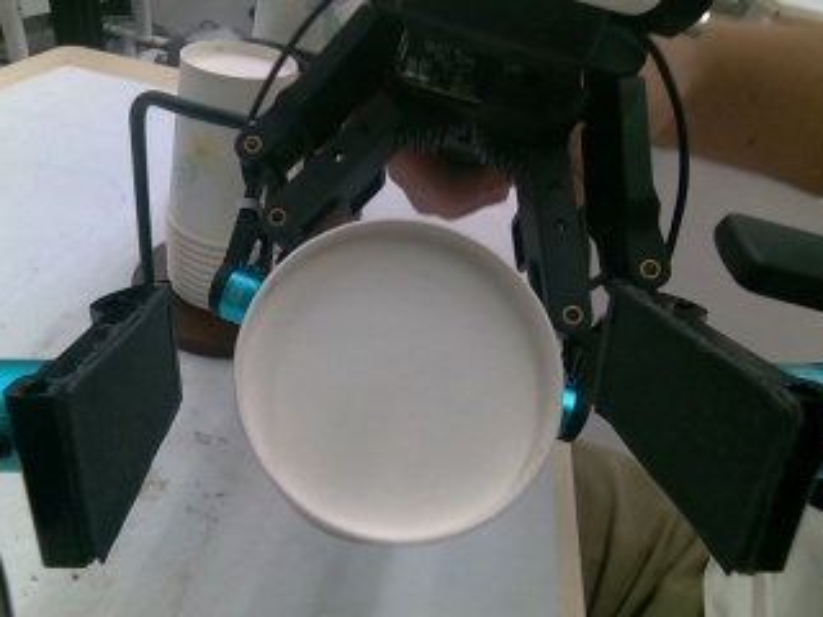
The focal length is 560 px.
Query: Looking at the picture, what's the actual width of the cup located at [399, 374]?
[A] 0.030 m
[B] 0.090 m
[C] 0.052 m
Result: [C]
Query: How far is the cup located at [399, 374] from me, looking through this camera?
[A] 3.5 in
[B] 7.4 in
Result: [A]
